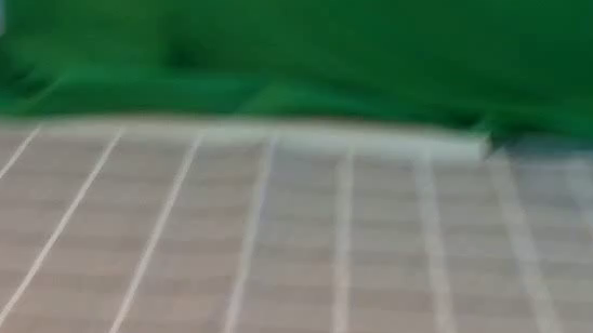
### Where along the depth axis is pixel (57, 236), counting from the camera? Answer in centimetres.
Roughly 51.4 cm from the viewpoint.

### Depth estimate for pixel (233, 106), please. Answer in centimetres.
About 65.8 cm from the camera.

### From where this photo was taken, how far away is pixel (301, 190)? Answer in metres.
It's roughly 0.568 m from the lens.

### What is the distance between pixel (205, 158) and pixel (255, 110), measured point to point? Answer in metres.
Just about 0.067 m.

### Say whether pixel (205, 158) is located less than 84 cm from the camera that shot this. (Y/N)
Y

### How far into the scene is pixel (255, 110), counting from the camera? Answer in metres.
It's 0.656 m away.

